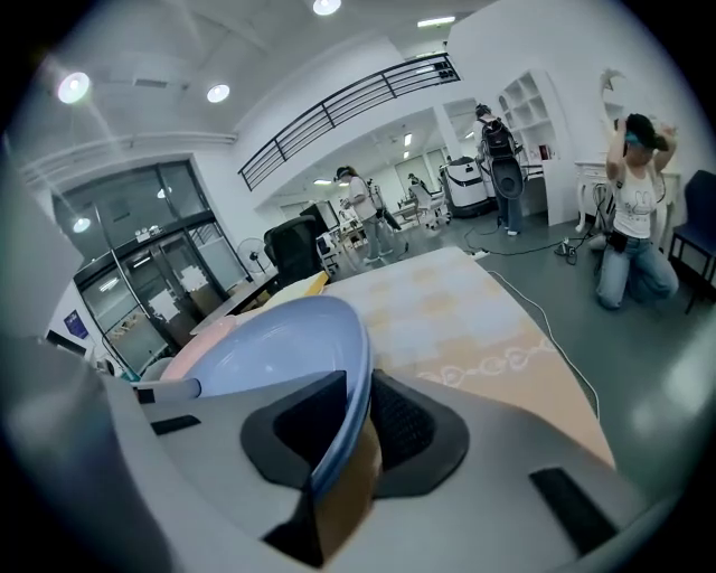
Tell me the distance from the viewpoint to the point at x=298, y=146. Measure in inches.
That's 128.1 in.

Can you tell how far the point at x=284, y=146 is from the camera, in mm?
It's 3274 mm away.

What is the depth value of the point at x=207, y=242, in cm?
That's 317.1 cm.

